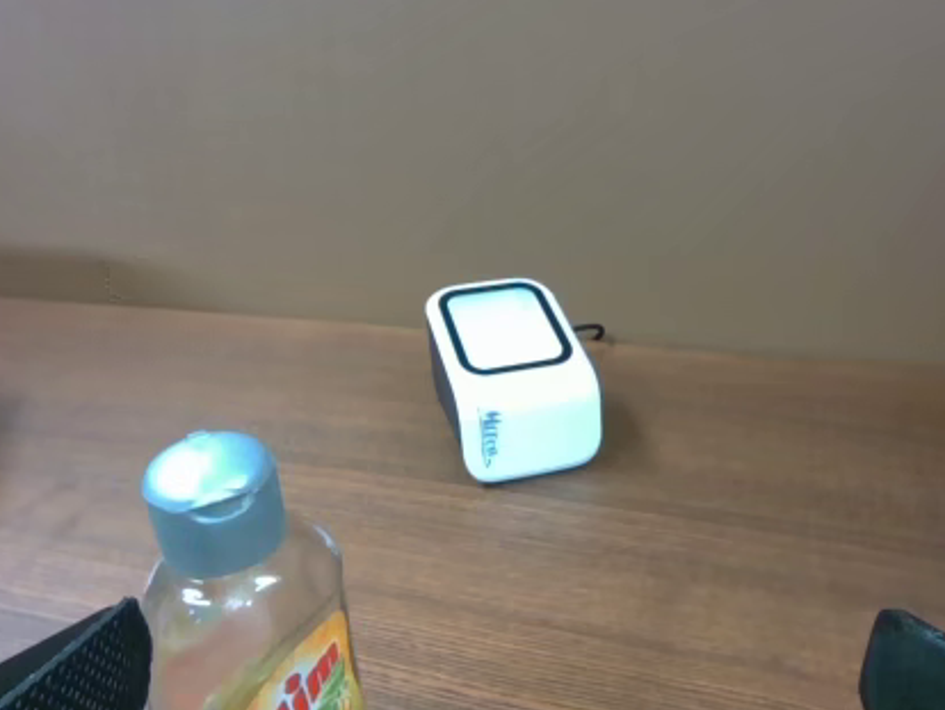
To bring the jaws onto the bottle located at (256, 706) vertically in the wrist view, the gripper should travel 8.8 cm down.
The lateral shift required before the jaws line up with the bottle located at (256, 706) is 6.5 cm to the left.
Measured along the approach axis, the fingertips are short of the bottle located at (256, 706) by 6.6 cm.
